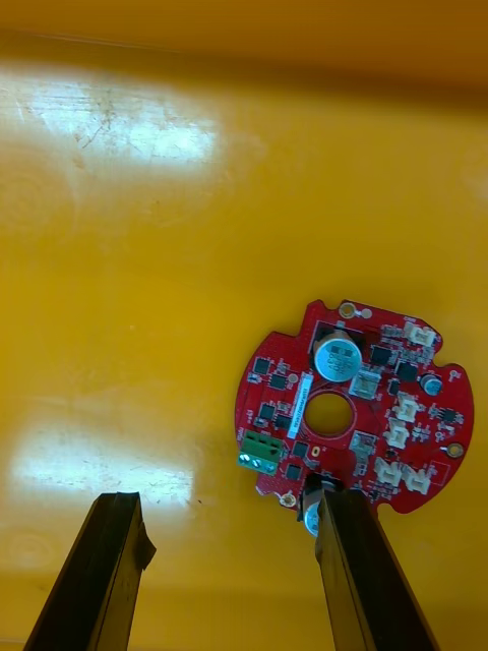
- breadth of the green terminal block: 0.015m
- the green terminal block @ <259, 453> to the red circuit board @ <449, 419> straight line: 0.073m
